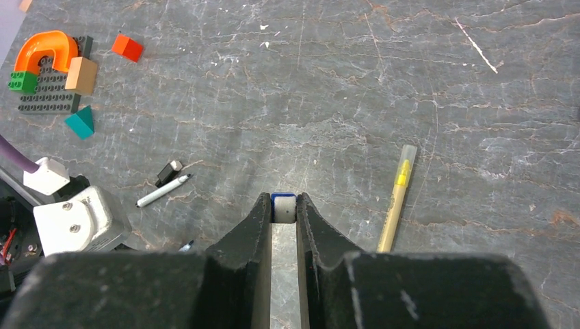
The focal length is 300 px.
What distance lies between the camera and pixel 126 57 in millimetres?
418

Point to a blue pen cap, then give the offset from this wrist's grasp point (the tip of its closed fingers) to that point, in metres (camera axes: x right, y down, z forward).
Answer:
(284, 208), offset (0.000, 0.001, -0.023)

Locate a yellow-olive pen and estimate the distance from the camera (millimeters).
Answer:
(397, 199), 268 millimeters

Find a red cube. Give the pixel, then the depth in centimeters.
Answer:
(127,46), 40.5 centimeters

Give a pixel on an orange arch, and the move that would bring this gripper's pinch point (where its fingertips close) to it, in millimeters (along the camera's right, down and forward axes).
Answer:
(48, 51), offset (-377, -197, 312)

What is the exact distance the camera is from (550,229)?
23.5 centimetres

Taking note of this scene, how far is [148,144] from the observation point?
15.44 inches

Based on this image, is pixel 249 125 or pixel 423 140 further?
pixel 249 125

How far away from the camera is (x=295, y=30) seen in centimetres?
34.5

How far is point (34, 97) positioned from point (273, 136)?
428 mm

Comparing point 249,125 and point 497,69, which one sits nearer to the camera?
point 497,69

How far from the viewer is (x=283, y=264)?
304mm

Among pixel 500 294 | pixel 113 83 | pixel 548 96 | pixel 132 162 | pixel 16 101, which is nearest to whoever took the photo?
pixel 500 294

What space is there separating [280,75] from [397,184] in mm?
178

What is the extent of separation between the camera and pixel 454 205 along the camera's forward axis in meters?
0.261

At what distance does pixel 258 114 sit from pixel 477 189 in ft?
0.761

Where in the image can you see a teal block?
(81,122)

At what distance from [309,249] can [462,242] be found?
0.232 meters

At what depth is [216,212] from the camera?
34.0cm

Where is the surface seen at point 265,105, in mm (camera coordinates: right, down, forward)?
(-26, -69, 341)

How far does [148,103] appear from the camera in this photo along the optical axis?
0.404m

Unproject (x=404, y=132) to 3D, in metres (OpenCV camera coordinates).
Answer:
(0.112, -0.032, 0.285)
